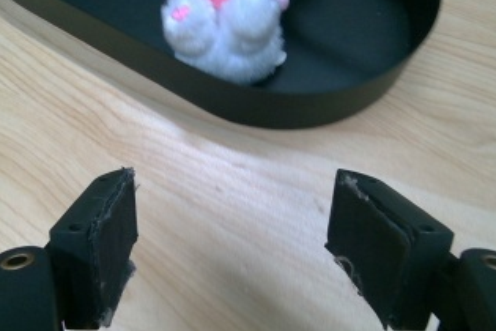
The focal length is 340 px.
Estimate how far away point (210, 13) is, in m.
0.144
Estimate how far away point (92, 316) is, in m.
0.073
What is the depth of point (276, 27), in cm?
14.5
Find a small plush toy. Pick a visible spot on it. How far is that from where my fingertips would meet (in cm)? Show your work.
Where the fingertips would meet: pixel (232, 201), depth ≈ 11.2 cm
Small plush toy: pixel (221, 26), depth ≈ 14.5 cm
Ahead = object depth - fingertip depth = 14.5 - 11.2 = 3.3 cm
Right of the fingertips ≈ -0.2 cm
Down from the fingertips ≈ -7.2 cm
Distance = sqrt(ahead^2 + right^2 + down^2) = sqrt(3.3^2 + (-0.2)^2 + (-7.2)^2) = 7.9 cm
